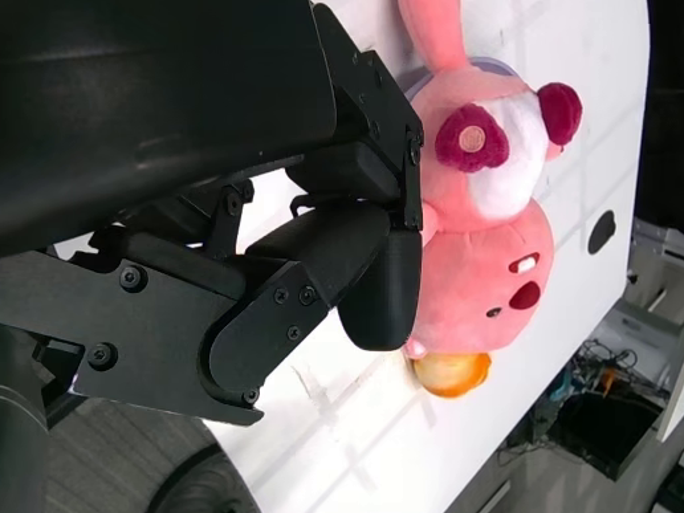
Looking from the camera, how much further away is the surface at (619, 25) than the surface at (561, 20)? Depth difference is 66 mm.
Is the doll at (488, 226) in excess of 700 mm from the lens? No.
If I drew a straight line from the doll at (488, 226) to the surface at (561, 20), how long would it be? About 236 mm, straight-line.
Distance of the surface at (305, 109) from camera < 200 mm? Yes.
